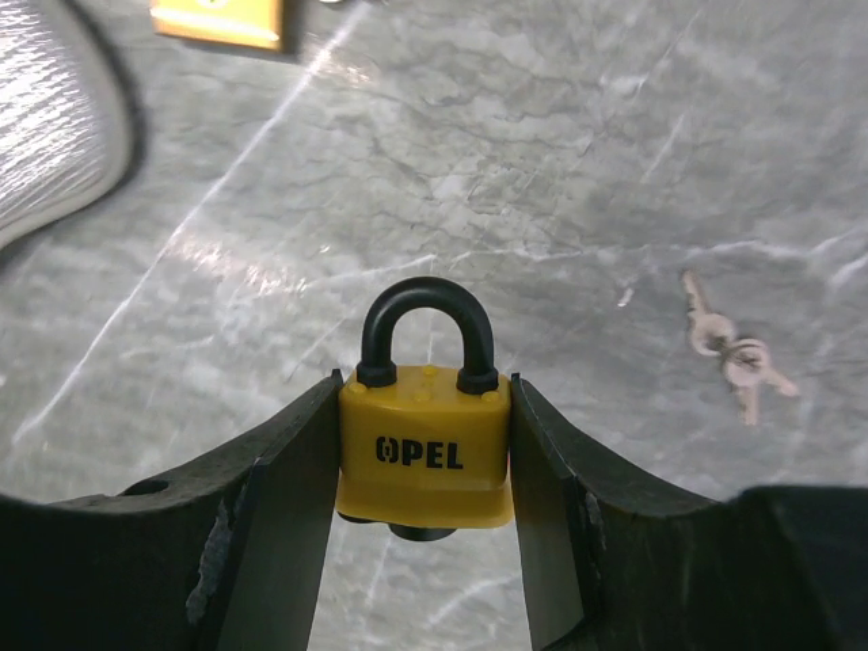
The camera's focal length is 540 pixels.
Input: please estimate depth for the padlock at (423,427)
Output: Close to 12.5 cm.
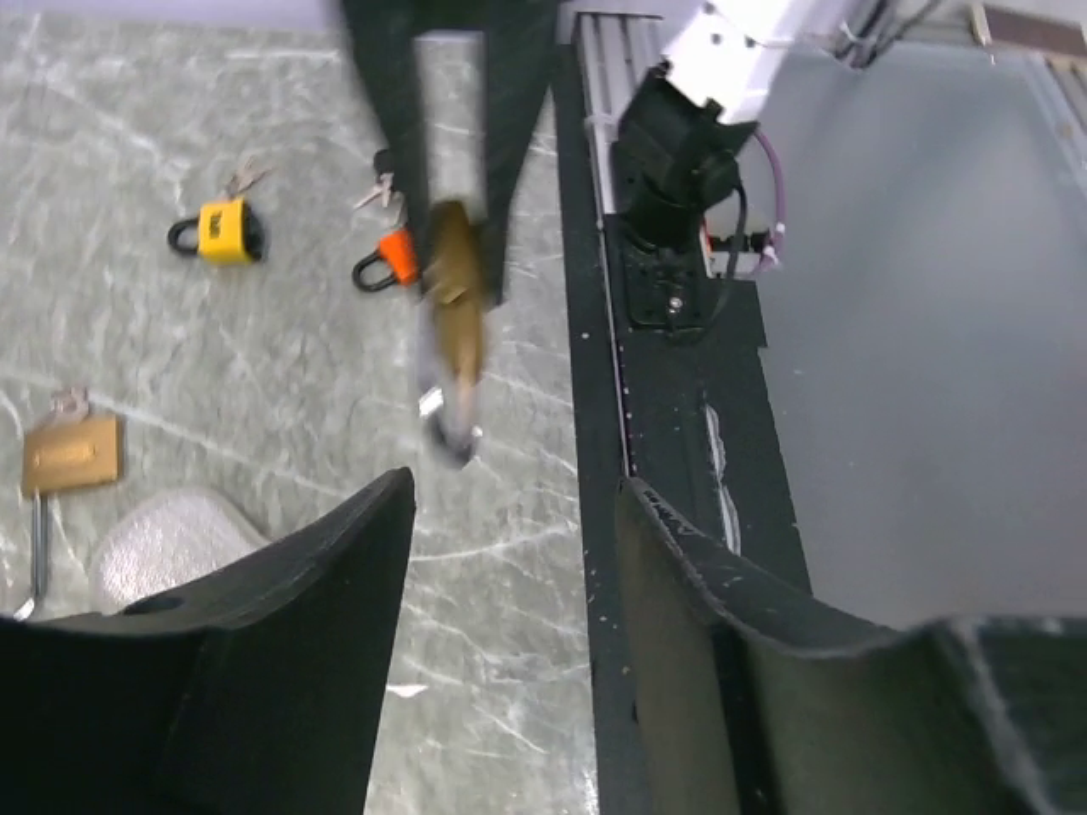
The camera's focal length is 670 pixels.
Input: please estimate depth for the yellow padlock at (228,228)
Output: Close to 50.1 cm.
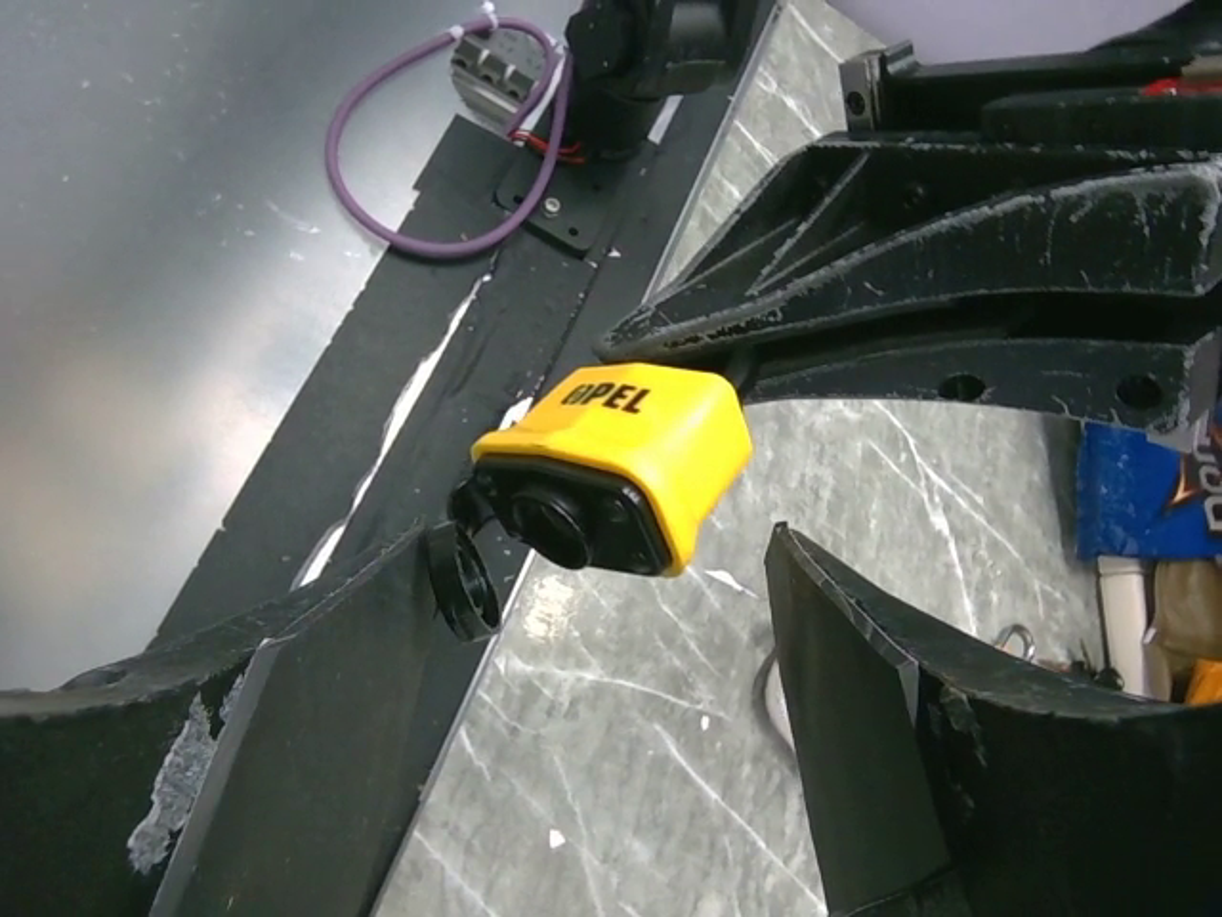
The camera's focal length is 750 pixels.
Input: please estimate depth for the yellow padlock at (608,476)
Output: Close to 13.5 cm.
